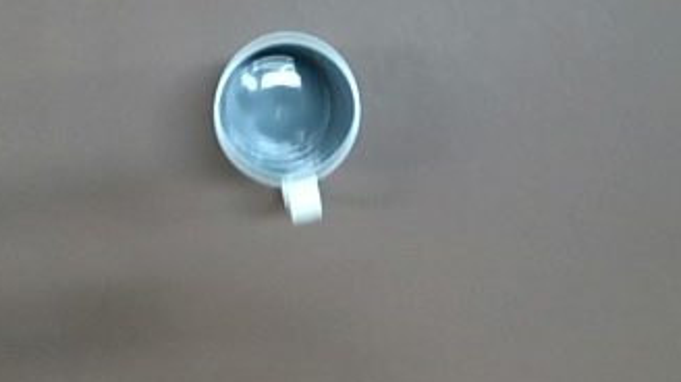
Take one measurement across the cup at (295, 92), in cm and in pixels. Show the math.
Real size ≈ 9.0 cm
Edge pixels: (256, 179), (319, 40)
Size in pixels = √((319 - 256)² + (179 - 40)²) = 153 px
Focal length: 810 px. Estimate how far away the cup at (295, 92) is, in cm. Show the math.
Depth = focal length × real size / size in pixels = 810 × 9.0 / 153 = 47.6 cm
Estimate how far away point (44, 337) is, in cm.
55.1
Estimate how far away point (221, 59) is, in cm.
53.6
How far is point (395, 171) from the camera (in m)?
0.544
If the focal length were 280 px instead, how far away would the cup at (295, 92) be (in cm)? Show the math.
Depth = focal length × real size / size in pixels = 280 × 9.0 / 153 = 16.5 cm
